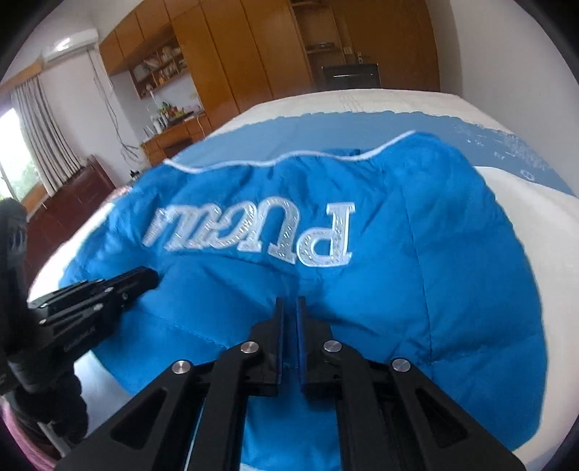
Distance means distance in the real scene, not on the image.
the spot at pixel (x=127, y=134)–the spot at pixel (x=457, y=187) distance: 3.189 m
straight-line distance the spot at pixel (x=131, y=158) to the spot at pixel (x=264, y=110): 2.416 m
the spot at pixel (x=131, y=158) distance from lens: 2.127 m
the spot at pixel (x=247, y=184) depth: 0.225 m
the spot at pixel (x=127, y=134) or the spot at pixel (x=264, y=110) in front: the spot at pixel (x=264, y=110)
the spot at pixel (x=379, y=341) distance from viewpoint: 0.106 m
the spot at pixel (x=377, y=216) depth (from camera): 0.156 m
